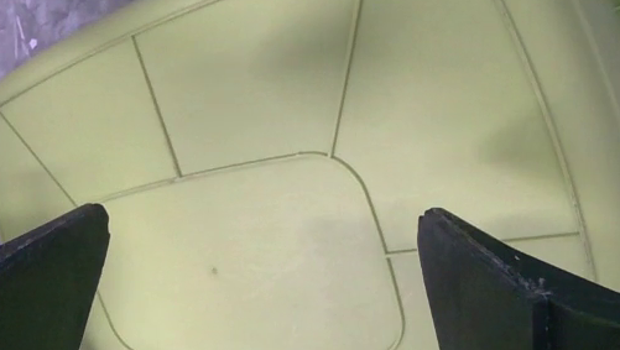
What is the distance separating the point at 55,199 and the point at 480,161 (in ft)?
0.69

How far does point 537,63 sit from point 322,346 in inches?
5.39

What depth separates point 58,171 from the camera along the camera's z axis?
0.26m

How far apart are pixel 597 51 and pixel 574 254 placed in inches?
2.40

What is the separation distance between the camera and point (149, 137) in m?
0.23

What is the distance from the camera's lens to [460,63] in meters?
0.17

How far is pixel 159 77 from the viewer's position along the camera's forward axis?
0.711 feet

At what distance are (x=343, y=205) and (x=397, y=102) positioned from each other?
0.04 meters

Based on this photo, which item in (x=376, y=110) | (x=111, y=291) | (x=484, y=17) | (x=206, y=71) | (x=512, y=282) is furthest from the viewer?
(x=111, y=291)

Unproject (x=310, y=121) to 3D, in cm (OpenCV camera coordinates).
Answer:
(0.0, -2.0, 19.6)

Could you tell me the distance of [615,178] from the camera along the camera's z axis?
0.16 m

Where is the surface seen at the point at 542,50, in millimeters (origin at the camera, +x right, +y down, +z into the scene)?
(66, -36, 155)

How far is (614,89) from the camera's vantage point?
16.0 cm

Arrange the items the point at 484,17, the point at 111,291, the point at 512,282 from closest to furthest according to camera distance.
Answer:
the point at 512,282, the point at 484,17, the point at 111,291

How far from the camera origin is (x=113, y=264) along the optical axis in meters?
0.26

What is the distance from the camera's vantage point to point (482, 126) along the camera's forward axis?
6.71 inches

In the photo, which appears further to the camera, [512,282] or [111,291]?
[111,291]

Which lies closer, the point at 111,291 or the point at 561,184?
the point at 561,184

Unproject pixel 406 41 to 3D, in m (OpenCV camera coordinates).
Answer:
(0.031, -0.043, 0.171)

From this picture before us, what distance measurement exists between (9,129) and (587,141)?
261 mm

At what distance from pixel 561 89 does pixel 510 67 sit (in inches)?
0.60

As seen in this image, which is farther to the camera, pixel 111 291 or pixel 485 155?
pixel 111 291

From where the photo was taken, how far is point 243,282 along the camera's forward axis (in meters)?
0.23
